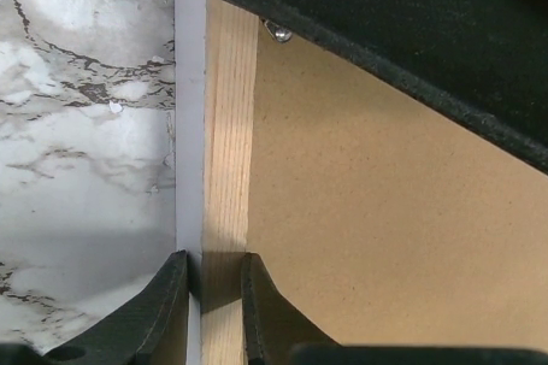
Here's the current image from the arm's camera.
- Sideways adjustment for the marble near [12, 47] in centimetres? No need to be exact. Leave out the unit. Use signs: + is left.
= +5
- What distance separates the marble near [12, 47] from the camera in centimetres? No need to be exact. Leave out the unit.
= 11
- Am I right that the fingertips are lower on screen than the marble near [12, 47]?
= yes
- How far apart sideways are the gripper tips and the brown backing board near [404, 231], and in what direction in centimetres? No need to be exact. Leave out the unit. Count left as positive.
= -7
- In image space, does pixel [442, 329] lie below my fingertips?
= yes
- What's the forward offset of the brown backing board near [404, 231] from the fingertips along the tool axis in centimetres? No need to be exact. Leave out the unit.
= 3
